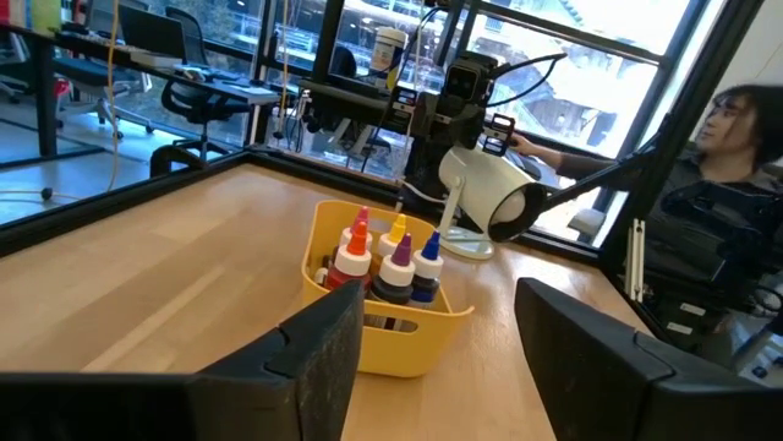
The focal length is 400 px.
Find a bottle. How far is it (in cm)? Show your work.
Pixel: (349, 268)
Opposite edges: (337, 255), (371, 258)
Span in the image = √((371 − 337)² + (258 − 255)²) = 34 px
Actual span ≈ 2.7 cm
Distance from the camera = focal length × actual span ÷ span in the image = 400 × 2.7 ÷ 34 = 31.8 cm
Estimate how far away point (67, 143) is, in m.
3.220
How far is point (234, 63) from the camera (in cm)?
349.1
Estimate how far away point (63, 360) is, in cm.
27.2
